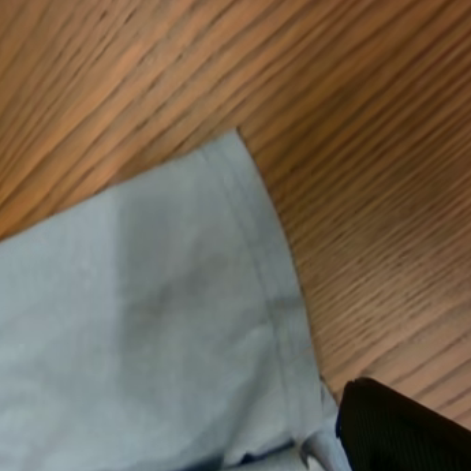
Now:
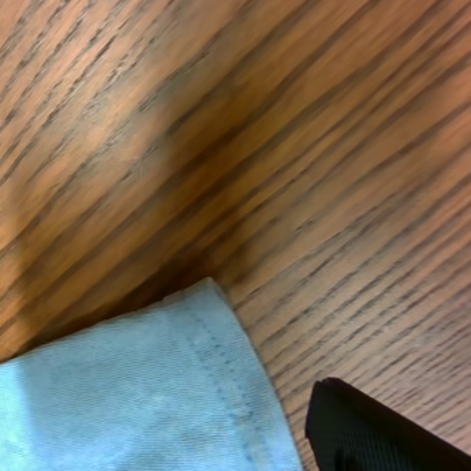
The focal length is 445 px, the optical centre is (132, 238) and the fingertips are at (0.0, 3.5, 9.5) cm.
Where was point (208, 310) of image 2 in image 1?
[232, 154]
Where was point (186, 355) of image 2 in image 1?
[217, 192]
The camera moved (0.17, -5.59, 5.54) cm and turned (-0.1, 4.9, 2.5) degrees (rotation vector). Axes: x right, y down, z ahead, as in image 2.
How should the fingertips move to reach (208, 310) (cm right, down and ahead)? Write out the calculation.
Match in image 1: (232, 154)
Lens distortion: small
Without the rotation = (232, 154) rotated by (0.1, -4.9, -2.5) degrees = (189, 151)
Parallax in y = 151 - 310 = -159 px
Pixels from centre = 151 - 238 = -87 px
Depth = (focal length * move down - pixels from centre * move ahead) / parallax = (445 * (-5.59) - (-87) * 5.54) / (-159) = (-2487.55 - (-481.98)) / (-159) = -2005.57 / (-159) = 12.6 cm
Right of the camera = (x - centre x) * depth / focal length = (208 - 132) * 12.6 / 445 = 2.2 cm
Down from the camera = (y - centre y) * depth / focal length = (310 - 238) * 12.6 / 445 = 2.0 cm
From the fingertips = (right, down, depth) - fingertips = (2.2, 2.0, 12.6) - (0.0, 3.5, 9.5) = (2.2, -1.5, 3.1) cm
Would closing now pinch that exact spot? no
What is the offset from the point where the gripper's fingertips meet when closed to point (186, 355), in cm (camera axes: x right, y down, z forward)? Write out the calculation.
Match in image 1: (217, 192)
Lens distortion: small
Without the rotation = (217, 192) rotated by (0.1, -4.9, -2.5) degrees = (176, 189)
Parallax in y = 189 - 355 = -166 px
Pixels from centre = 189 - 238 = -49 px
Depth = (focal length * move down - pixels from centre * move ahead) / parallax = (445 * (-5.59) - (-49) * 5.54) / (-166) = (-2487.55 - (-271.46)) / (-166) = -2216.09 / (-166) = 13.3 cm
Right of the camera = (x - centre x) * depth / focal length = (186 - 132) * 13.3 / 445 = 1.6 cm
Down from the camera = (y - centre y) * depth / focal length = (355 - 238) * 13.3 / 445 = 3.5 cm
From the fingertips = (right, down, depth) - fingertips = (1.6, 3.5, 13.3) - (0.0, 3.5, 9.5) = (1.6, 0.0, 3.8) cm
Would closing now pinch that exact spot? no
